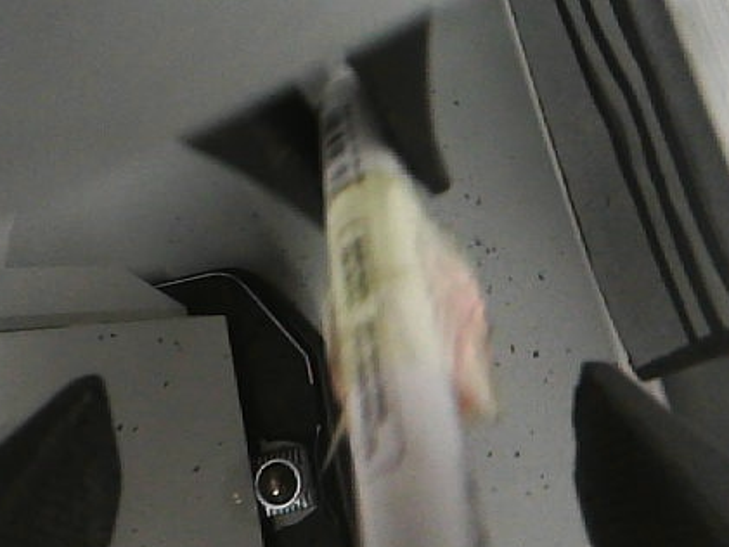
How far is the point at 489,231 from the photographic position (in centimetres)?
113.4

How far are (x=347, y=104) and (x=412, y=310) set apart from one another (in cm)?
4.6

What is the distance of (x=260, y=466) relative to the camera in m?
0.910

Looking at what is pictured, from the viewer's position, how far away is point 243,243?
1.159m

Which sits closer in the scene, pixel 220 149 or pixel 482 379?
pixel 482 379

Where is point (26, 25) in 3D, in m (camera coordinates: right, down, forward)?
(-0.021, -0.015, 0.051)

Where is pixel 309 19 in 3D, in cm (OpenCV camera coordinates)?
(-0.4, -1.9, 6.1)

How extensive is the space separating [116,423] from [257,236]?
1.633ft

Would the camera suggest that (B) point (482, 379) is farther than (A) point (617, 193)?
No

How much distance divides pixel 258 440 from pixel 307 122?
81.6 cm

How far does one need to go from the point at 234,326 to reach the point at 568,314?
42.6 cm

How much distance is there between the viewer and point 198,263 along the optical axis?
1156 mm

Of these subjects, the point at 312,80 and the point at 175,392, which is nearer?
the point at 312,80

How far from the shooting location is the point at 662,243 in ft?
1.558

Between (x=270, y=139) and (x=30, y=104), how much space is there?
88 millimetres

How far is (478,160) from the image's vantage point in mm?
1155

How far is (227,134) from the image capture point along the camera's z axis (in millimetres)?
131

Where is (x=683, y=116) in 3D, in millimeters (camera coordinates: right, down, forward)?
(150, -74, 401)

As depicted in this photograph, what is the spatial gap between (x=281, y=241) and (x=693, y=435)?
1.068 metres

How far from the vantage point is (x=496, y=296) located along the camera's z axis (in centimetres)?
111.6

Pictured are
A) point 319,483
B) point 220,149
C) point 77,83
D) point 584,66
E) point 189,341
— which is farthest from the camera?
point 319,483

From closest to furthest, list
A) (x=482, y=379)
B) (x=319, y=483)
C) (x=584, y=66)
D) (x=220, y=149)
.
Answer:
(x=482, y=379), (x=220, y=149), (x=584, y=66), (x=319, y=483)

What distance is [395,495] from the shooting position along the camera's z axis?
97mm
